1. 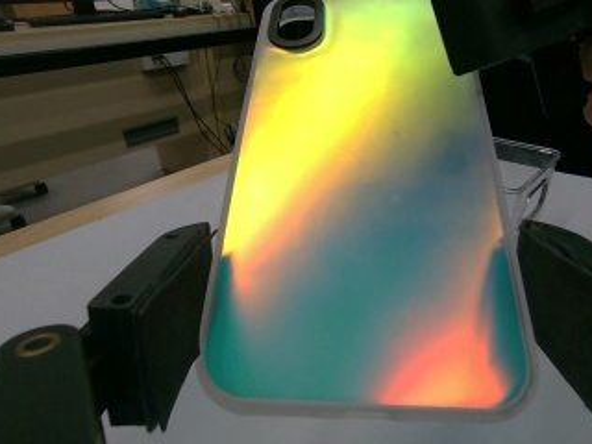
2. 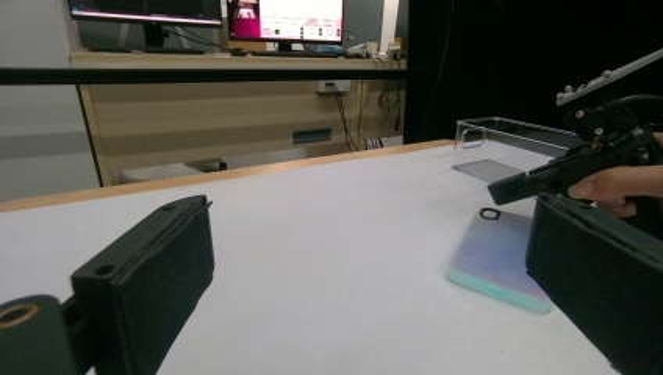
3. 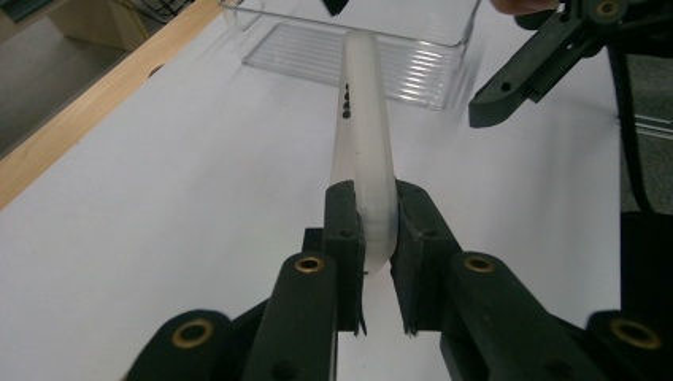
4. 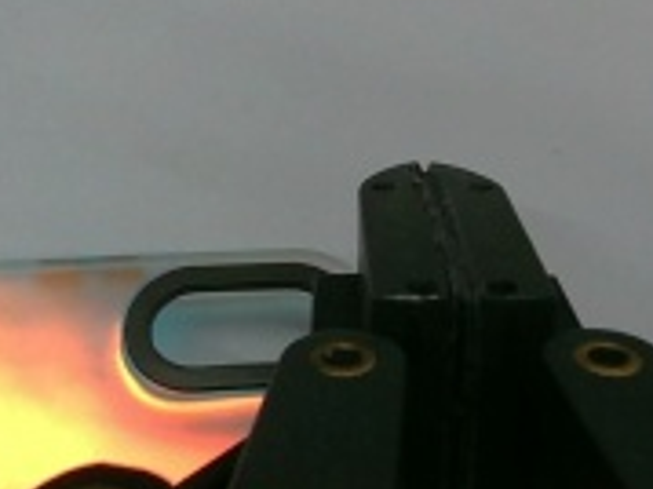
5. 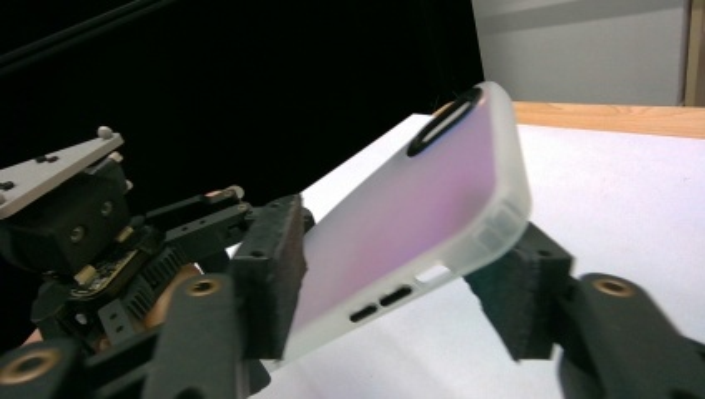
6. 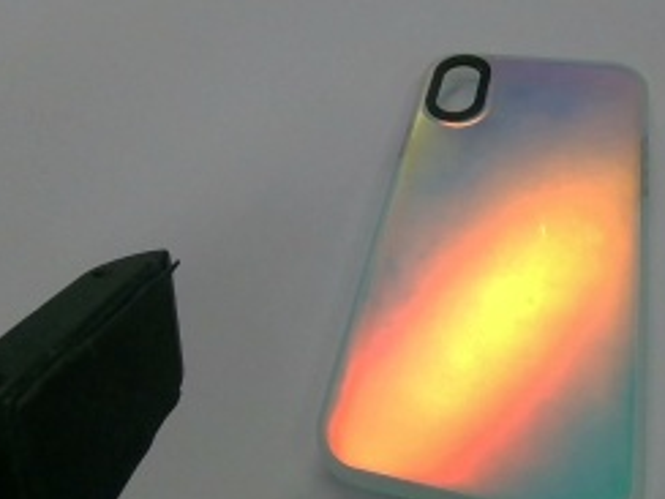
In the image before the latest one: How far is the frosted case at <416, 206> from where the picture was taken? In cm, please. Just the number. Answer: 9.9
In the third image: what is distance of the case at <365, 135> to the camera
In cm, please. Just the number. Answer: 11.4
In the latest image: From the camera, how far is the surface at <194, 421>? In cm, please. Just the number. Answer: 16.0
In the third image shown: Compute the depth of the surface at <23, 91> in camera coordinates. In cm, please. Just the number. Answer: 147.4
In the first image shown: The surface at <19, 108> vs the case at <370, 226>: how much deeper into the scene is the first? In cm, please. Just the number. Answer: 113.8
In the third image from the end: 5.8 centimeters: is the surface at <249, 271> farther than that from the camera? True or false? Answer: true
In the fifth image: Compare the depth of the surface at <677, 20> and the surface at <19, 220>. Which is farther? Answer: surface at <677, 20>
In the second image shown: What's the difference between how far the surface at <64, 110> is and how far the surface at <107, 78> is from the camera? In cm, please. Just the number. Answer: 21.1
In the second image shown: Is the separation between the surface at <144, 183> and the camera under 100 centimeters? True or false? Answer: true
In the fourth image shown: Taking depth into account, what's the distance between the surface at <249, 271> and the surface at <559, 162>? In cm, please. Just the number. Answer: 6.4
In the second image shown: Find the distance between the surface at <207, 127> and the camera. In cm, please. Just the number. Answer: 142.7
